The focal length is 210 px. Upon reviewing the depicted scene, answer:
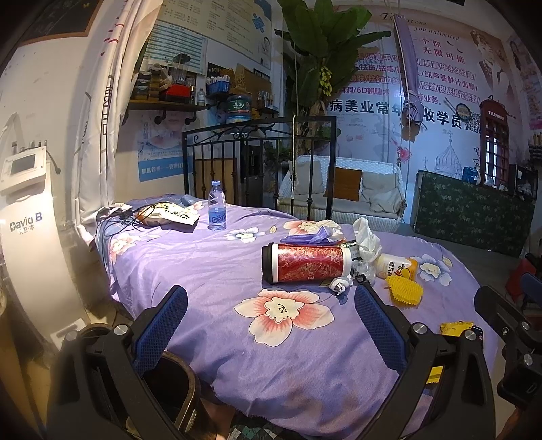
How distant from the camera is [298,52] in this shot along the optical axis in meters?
1.768

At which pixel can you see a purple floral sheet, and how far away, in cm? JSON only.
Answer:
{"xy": [210, 271], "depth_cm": 45.8}

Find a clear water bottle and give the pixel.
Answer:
(217, 210)

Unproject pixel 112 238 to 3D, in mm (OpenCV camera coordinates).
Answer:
(-593, 41, 610)

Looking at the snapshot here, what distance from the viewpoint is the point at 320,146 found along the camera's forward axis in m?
2.618

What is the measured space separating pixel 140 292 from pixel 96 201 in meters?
0.797

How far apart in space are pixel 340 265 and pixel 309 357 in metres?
0.199

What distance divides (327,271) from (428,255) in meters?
0.365

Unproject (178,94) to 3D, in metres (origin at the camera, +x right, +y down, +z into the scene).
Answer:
(-0.683, -0.972, 1.175)

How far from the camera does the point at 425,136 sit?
6.195 feet

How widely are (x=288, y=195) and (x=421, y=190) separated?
1501 mm

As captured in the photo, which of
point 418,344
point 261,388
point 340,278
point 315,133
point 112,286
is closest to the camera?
point 418,344

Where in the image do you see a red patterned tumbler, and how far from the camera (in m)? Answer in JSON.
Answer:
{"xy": [307, 262], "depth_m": 0.392}

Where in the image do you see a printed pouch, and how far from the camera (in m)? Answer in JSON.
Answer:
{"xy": [166, 213], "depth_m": 0.723}

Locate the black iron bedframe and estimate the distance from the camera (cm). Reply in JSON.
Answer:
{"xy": [257, 159], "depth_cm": 196.5}

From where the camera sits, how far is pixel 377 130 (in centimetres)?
220.3

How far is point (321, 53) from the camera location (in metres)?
1.612

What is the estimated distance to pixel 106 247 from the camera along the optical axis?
0.613 metres

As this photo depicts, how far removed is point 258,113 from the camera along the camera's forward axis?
2.185 m

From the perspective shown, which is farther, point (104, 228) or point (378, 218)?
point (378, 218)

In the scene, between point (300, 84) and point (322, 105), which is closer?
point (300, 84)

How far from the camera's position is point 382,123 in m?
2.140
